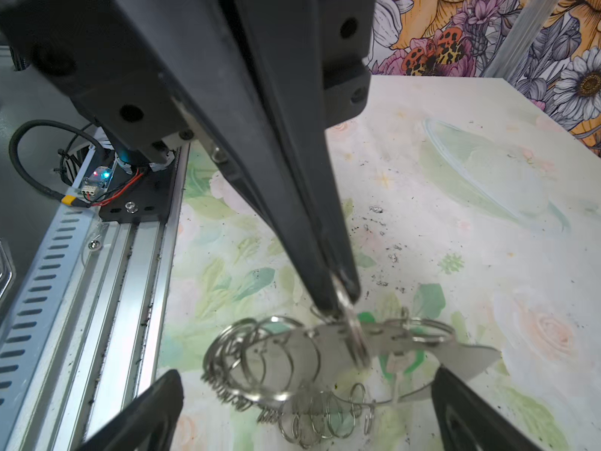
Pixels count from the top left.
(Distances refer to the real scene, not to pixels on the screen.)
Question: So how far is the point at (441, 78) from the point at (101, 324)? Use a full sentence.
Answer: The distance separating the point at (441, 78) and the point at (101, 324) is roughly 74.1 cm.

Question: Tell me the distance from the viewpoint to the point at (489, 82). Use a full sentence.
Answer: The picture puts the point at (489, 82) at a depth of 60.4 cm.

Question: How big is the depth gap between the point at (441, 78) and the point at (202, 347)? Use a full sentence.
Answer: In this image, the point at (441, 78) is behind the point at (202, 347) by roughly 37.1 cm.

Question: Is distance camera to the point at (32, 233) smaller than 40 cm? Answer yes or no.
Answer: Yes.

